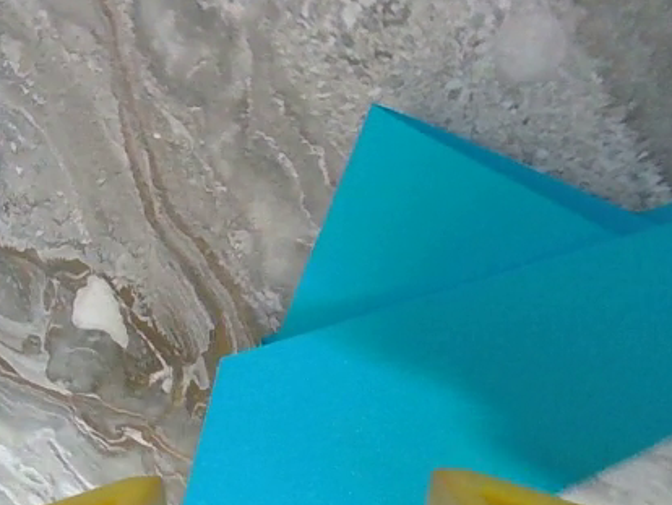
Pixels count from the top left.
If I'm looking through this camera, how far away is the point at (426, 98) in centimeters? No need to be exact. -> Estimated at 12 centimetres.
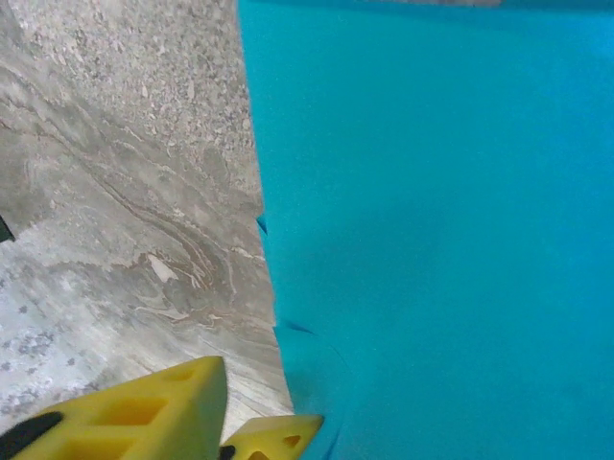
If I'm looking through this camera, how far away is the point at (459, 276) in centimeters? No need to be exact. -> Estimated at 9 centimetres.
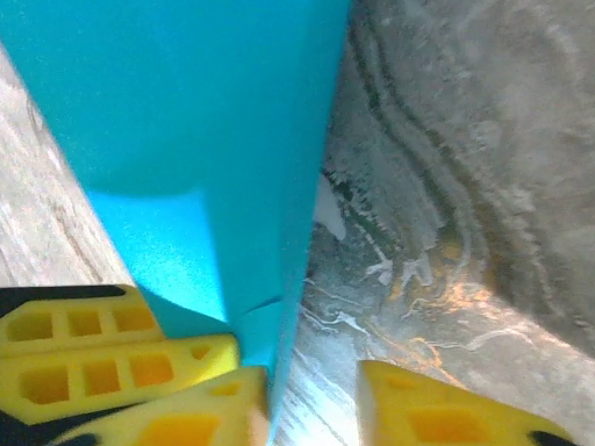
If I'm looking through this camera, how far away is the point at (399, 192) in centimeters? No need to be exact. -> Estimated at 11 centimetres.
